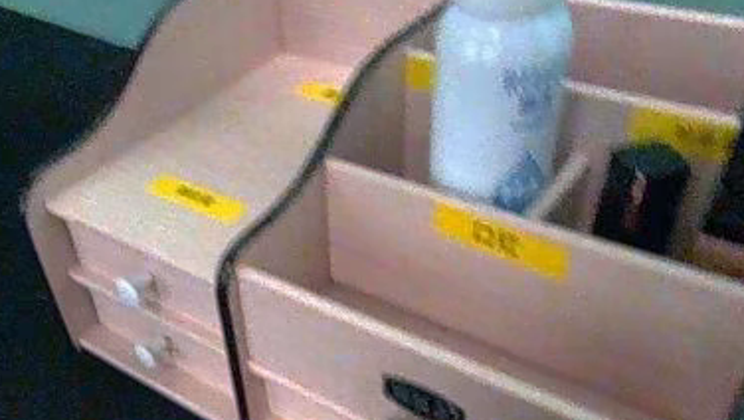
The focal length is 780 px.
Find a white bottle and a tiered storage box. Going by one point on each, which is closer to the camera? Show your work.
White bottle: pixel (503, 44), depth ≈ 24.2 cm
Tiered storage box: pixel (509, 323), depth ≈ 28.8 cm
Compare the depths: 24.2 < 28.8
Closer to the camera: white bottle
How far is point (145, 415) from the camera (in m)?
0.357
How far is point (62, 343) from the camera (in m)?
0.398
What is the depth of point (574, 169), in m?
0.290
